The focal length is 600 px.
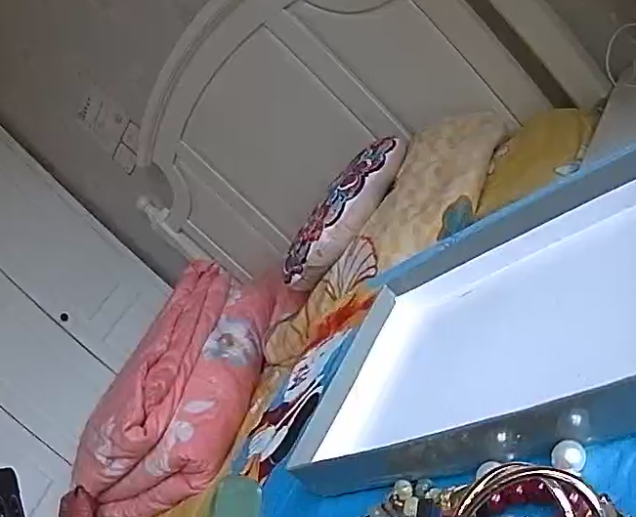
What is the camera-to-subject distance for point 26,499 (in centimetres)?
200.8

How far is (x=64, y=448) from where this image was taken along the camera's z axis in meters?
2.153

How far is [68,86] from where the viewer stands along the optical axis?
1971mm

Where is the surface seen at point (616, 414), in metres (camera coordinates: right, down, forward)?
(0.107, 0.055, 0.192)

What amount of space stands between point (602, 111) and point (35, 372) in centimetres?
213.8

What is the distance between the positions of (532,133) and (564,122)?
6.8 centimetres

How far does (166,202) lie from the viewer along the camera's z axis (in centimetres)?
214.3

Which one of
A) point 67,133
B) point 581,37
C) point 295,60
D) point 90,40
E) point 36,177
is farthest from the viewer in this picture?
point 36,177

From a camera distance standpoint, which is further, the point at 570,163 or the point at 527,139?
the point at 527,139

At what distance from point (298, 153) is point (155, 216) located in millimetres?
805

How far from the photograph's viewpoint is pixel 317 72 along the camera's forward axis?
1346 millimetres

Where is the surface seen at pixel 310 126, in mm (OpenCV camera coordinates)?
(-27, -326, 1474)

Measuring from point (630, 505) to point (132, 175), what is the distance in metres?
2.157

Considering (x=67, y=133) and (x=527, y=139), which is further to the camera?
(x=67, y=133)

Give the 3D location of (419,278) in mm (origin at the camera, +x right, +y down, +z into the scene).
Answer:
(74, 14, 437)

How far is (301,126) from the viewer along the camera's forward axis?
148.5 centimetres

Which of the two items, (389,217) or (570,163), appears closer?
(570,163)

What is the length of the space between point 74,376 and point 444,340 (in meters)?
2.197

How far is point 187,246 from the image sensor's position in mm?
2164

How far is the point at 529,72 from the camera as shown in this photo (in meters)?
1.089

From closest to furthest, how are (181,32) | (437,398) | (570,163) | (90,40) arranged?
(437,398) < (570,163) < (181,32) < (90,40)

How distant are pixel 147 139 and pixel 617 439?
1814 mm

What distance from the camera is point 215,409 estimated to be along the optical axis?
4.034 ft
